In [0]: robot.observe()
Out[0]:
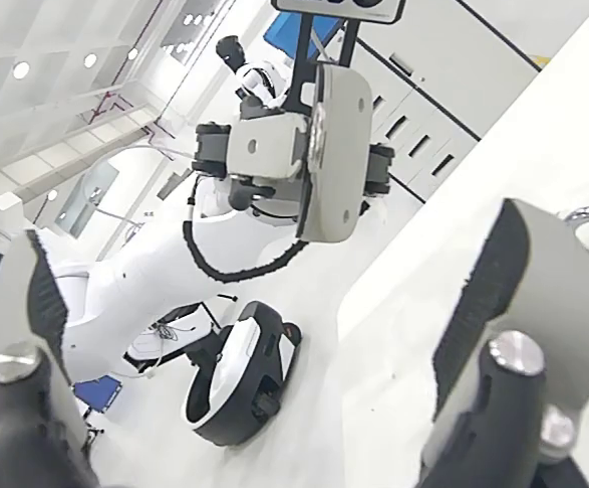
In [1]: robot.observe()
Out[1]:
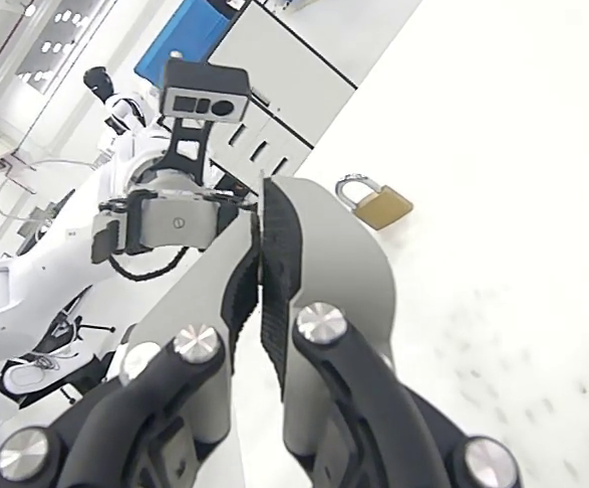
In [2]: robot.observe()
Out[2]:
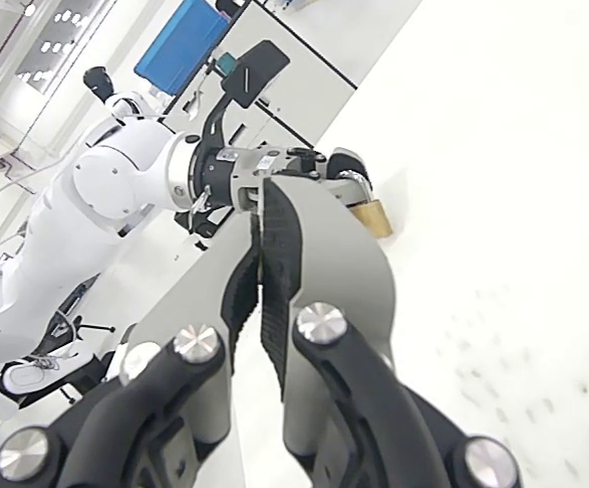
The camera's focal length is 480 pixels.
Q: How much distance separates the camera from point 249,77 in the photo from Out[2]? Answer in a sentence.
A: I'd estimate 378 millimetres.
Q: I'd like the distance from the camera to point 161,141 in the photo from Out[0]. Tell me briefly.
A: About 4952 millimetres from the camera.
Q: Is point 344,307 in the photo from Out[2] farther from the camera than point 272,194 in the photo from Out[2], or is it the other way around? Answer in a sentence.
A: That's point 272,194 in the photo from Out[2].
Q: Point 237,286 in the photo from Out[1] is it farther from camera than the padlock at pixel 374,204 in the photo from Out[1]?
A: no
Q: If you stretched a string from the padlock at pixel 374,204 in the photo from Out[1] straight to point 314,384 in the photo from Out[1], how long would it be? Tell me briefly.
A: Straight line: 350 millimetres.
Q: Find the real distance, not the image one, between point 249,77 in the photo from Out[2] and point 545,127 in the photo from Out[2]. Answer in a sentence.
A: It comes to 213 millimetres.
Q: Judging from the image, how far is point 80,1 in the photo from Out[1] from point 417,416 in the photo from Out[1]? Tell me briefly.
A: Around 6576 millimetres, point to point.
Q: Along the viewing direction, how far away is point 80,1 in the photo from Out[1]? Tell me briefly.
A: 5365 millimetres, roughly.
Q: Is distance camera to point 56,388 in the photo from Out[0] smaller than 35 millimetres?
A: no
